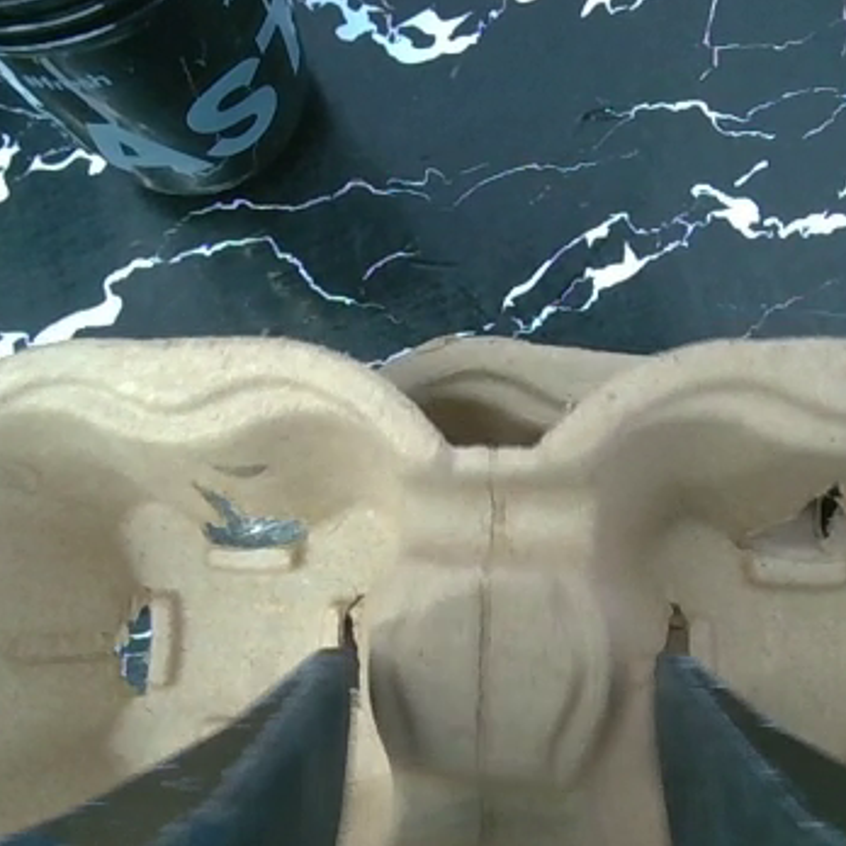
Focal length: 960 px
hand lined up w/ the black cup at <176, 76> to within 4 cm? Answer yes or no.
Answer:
No
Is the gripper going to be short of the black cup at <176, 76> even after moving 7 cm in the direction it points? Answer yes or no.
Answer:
Yes
